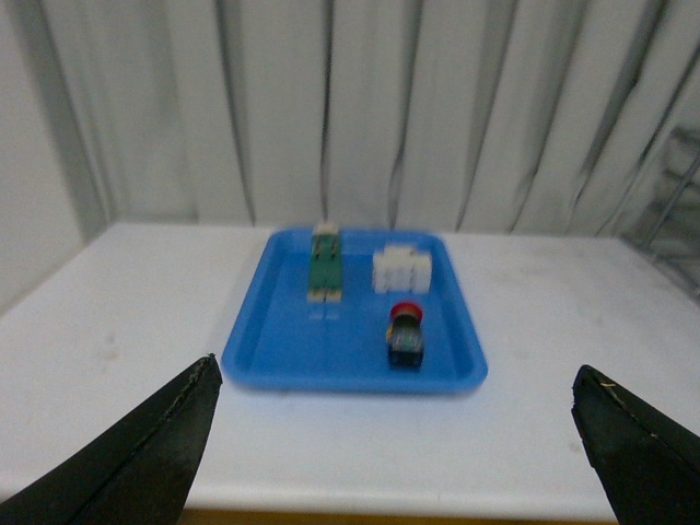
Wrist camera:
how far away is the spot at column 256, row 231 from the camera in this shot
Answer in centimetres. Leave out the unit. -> 76.1
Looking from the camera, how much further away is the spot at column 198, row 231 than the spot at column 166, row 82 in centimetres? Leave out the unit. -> 13.8
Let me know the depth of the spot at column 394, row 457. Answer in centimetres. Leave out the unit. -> 37.8
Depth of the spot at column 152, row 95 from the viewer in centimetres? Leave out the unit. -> 63.0
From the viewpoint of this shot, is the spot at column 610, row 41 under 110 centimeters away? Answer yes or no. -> Yes.
